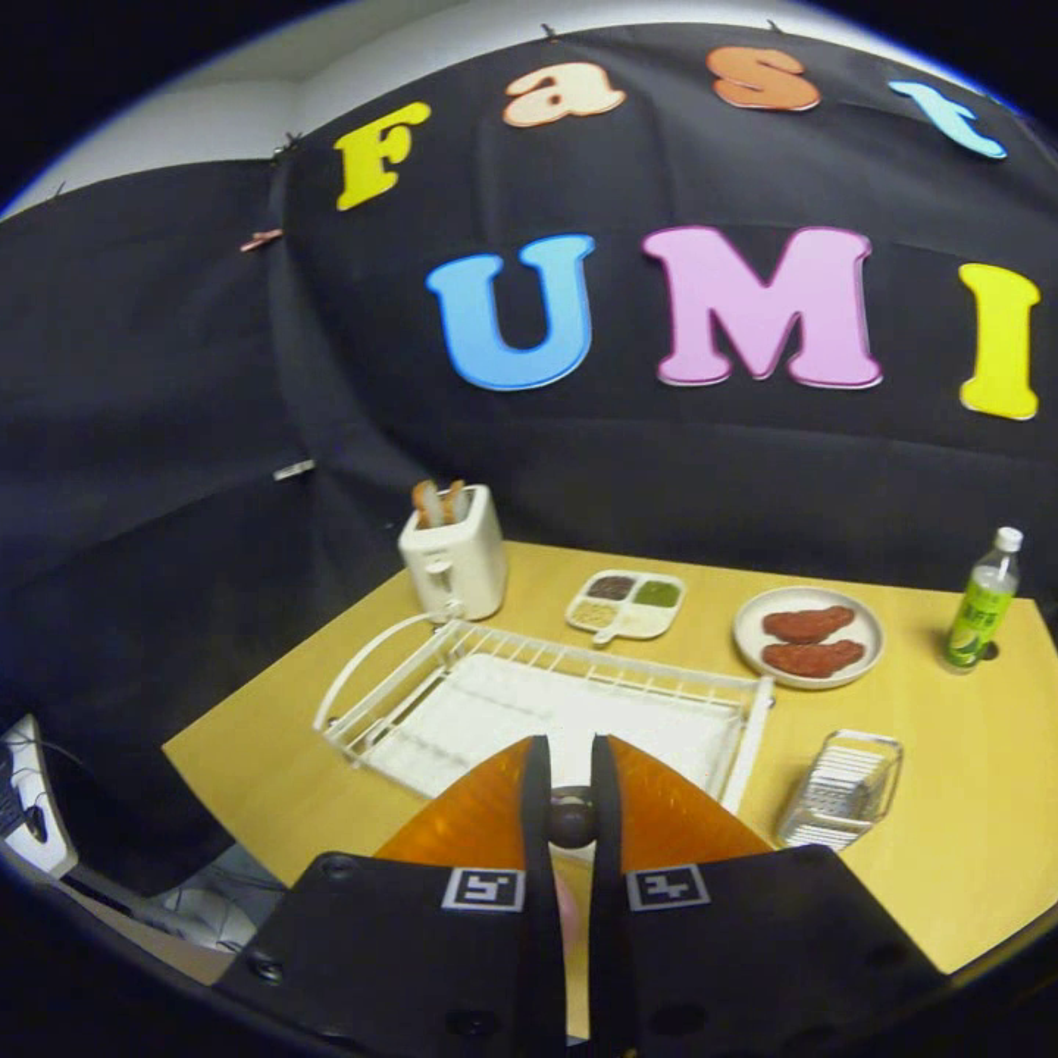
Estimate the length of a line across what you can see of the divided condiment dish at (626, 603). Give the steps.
Actual span ≈ 16.3 cm
Edges: (567, 608), (678, 608)
Span in pixels = 678 - 567 = 111 px
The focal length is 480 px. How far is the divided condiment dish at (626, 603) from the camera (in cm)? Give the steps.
Depth = focal length · actual span / span in pixels = 480 · 16.3 / 111 = 70.5 cm
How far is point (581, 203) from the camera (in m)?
0.599
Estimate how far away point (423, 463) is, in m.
1.018
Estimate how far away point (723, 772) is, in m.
0.400
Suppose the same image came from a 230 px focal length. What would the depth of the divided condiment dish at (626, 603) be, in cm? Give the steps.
Depth = focal length · actual span / span in pixels = 230 · 16.3 / 111 = 33.8 cm
